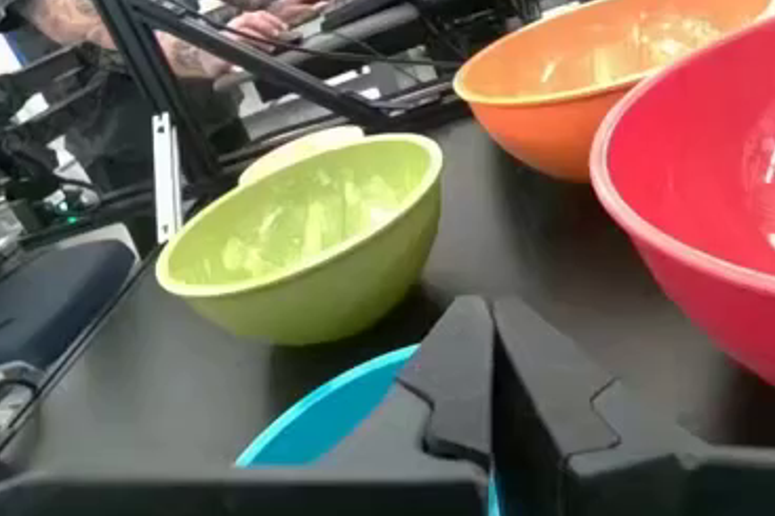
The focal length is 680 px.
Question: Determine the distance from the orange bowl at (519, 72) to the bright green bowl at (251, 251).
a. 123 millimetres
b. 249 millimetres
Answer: b

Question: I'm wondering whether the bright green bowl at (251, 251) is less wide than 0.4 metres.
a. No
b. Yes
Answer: b

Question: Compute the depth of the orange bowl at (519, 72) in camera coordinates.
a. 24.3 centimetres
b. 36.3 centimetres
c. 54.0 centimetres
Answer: c

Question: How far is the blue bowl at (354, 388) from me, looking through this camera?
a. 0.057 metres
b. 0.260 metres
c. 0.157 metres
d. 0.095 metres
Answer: b

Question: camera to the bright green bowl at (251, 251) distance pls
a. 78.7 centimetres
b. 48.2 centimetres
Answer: b

